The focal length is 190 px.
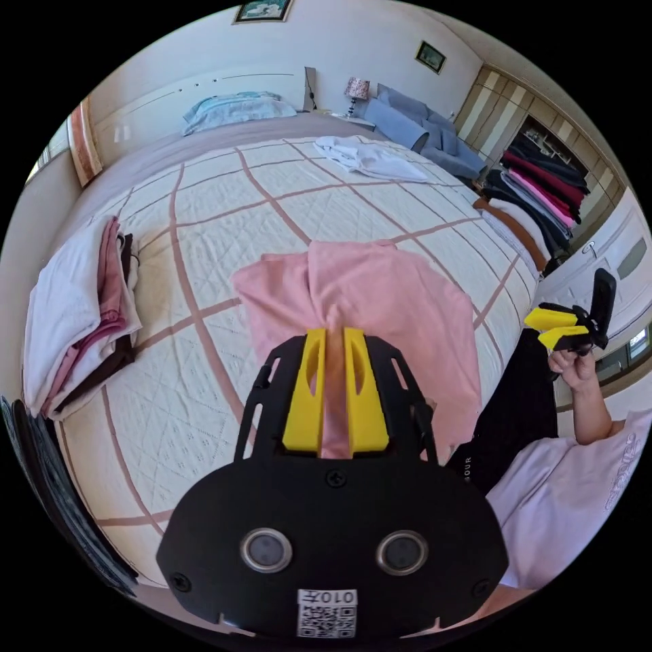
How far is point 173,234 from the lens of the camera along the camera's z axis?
0.929ft

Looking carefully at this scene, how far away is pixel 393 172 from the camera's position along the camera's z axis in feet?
1.667

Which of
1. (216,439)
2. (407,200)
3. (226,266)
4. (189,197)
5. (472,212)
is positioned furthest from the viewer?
(472,212)

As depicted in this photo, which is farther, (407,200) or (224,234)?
(407,200)

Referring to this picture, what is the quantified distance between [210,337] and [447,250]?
1.739 feet

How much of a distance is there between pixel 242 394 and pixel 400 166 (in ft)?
2.911

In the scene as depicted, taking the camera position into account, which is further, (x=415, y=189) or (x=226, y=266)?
(x=415, y=189)

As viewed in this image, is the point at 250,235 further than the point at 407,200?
No

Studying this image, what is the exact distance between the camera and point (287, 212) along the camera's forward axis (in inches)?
13.69

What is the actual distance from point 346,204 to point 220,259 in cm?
30.9

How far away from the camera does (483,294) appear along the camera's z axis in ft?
1.193

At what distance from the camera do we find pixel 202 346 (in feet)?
0.722

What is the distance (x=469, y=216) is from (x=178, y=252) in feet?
3.082

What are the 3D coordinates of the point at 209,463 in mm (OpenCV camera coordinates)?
(-140, 154, 168)

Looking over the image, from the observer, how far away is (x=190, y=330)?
225 millimetres

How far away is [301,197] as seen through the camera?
37.6cm

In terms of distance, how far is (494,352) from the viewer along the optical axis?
0.309 m

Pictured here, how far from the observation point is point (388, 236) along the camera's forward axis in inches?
14.40

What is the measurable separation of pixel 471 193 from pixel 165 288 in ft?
4.590

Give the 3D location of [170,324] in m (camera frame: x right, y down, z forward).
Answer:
(-0.230, -0.013, 0.223)

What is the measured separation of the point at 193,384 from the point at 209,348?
0.052 meters

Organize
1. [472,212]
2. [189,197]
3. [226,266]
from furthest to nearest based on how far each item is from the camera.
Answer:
1. [472,212]
2. [189,197]
3. [226,266]

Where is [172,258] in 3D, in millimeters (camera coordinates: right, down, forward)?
(-283, -136, 263)
